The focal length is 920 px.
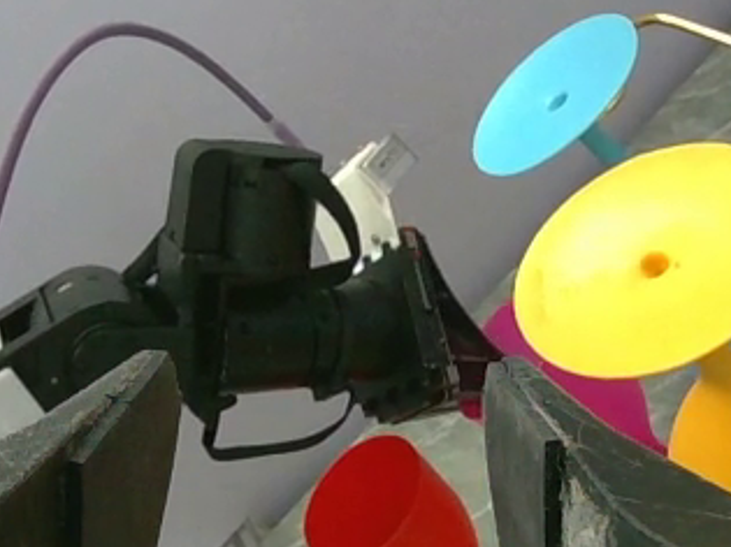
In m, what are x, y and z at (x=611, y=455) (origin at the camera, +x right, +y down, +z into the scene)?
(0.026, 0.019, 0.098)

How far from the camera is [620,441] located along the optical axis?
10.3cm

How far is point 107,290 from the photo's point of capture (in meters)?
0.41

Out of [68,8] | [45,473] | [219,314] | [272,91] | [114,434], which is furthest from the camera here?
[272,91]

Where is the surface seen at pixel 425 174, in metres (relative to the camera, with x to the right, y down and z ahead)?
(0.054, -0.089, 0.818)

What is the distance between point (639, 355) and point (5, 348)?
0.29 meters

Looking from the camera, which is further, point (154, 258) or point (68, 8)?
point (68, 8)

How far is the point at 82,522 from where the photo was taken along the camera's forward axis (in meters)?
0.10

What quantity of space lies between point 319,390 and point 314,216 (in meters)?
0.10

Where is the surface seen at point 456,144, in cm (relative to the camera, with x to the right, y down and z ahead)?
(8.1, -11.6, 81.8)

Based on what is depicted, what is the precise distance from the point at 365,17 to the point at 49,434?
68.7cm

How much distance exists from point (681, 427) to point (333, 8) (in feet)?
1.80

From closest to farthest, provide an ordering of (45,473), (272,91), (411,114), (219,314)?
1. (45,473)
2. (219,314)
3. (272,91)
4. (411,114)

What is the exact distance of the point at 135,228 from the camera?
725mm

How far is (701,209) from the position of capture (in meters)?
0.23

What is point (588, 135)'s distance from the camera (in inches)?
12.75

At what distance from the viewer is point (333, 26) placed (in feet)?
2.44

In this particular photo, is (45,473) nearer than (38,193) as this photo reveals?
Yes

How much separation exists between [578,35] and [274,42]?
41.8 centimetres

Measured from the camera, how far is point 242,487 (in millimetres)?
833

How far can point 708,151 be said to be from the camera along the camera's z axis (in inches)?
9.40

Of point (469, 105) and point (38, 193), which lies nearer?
point (38, 193)

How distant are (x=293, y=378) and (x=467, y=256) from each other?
41.7 centimetres
